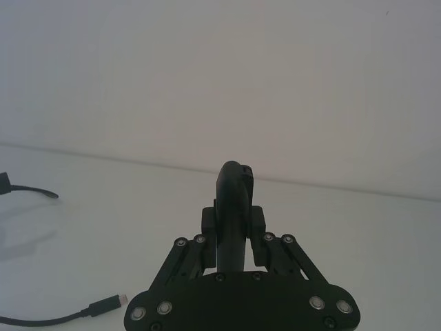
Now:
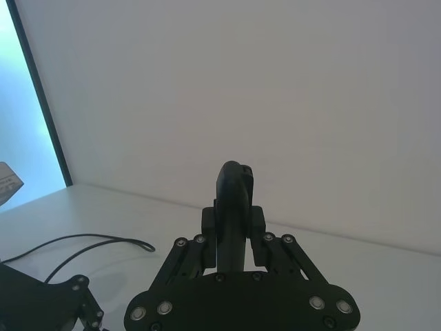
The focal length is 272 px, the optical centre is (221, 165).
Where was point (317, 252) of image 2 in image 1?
hidden
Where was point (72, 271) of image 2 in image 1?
out of view
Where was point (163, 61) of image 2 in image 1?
out of view
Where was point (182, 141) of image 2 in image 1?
[93, 83]
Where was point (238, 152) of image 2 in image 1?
[157, 97]
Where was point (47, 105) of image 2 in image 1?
out of view
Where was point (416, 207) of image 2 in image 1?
[314, 148]
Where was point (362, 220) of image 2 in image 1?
[271, 162]
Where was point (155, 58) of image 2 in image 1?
out of view
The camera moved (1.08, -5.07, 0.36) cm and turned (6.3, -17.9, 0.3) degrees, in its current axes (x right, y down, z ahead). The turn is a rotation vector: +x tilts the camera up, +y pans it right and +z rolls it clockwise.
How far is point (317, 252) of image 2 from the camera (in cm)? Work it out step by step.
In image 1: hidden, so can't triangulate
Depth ≈ 47.6 cm
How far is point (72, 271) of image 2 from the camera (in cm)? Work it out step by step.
In image 1: out of view, so can't triangulate
Depth ≈ 49.1 cm
